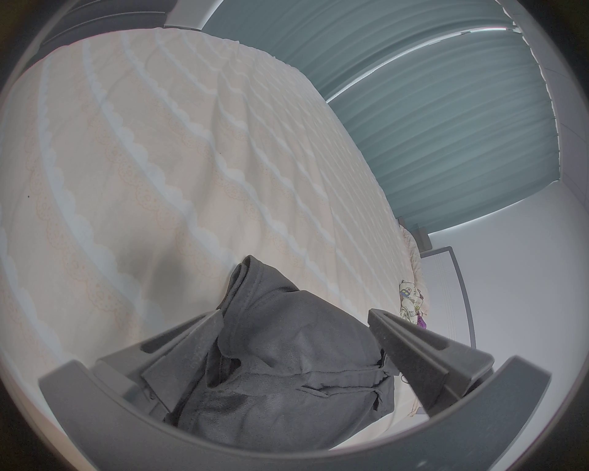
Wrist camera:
Along the camera's viewing axis, pixel (209,327) is 7.6 centimetres out.
For pixel (409,237) versus pixel (288,303), closer to the camera is pixel (288,303).
From where the picture was taken, pixel (162,137) is about 11.9 centimetres away.
